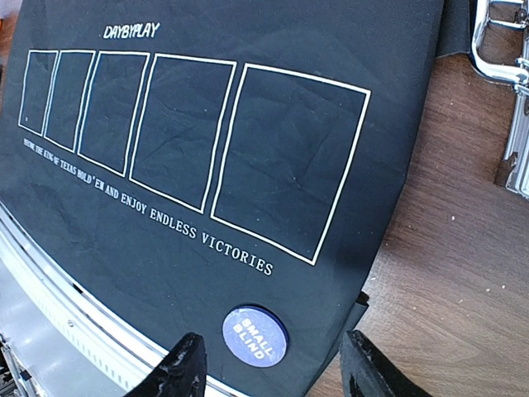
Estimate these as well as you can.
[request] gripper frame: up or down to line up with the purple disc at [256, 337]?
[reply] Down.
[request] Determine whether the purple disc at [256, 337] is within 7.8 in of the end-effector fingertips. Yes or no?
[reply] Yes.
